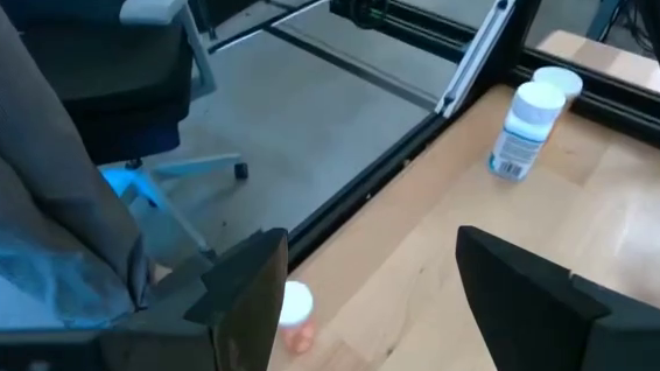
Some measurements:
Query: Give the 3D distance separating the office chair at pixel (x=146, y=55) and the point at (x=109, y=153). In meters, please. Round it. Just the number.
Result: 0.24
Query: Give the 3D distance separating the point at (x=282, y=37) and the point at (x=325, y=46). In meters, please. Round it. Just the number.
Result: 0.28
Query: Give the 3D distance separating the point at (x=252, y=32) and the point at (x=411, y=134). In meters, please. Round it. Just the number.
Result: 2.13
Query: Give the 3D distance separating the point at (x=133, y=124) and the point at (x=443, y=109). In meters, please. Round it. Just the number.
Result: 0.70
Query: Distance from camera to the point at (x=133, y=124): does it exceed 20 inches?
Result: yes
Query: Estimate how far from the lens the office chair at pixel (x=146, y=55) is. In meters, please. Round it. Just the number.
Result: 0.87
